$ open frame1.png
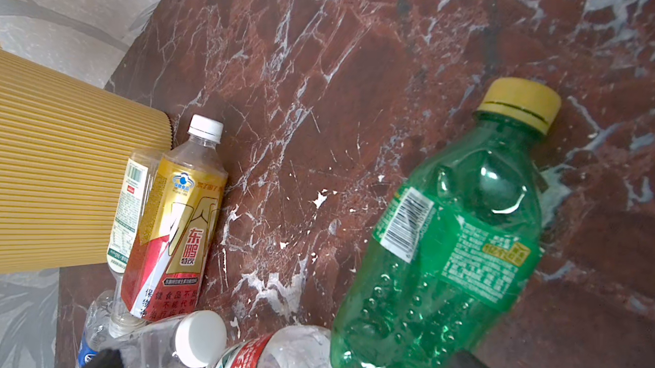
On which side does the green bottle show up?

right

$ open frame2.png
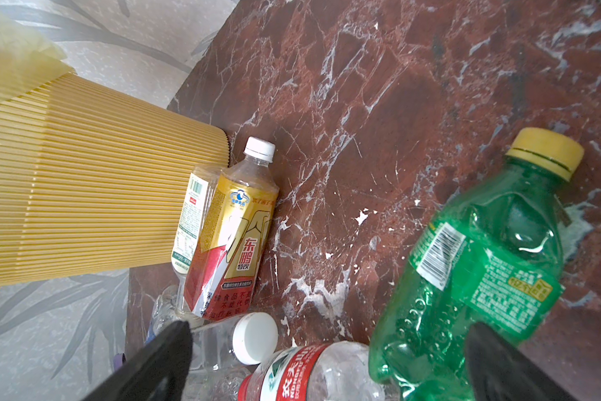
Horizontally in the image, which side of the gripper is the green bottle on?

right

